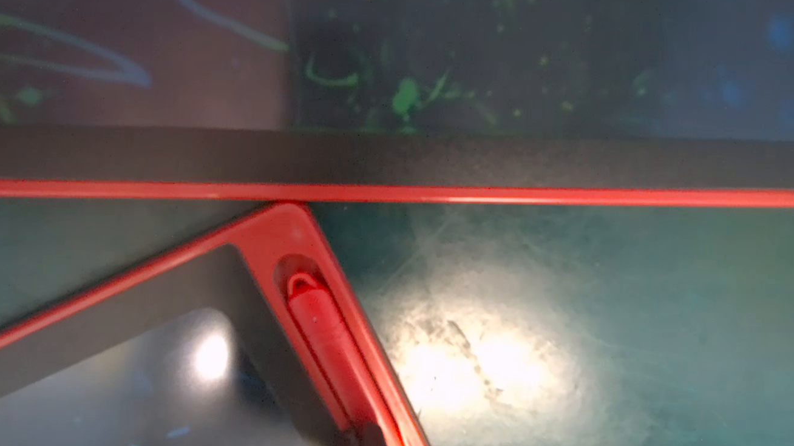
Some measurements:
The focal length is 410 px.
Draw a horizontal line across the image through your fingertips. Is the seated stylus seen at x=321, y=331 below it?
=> No.
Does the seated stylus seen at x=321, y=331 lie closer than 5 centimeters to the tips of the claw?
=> Yes.
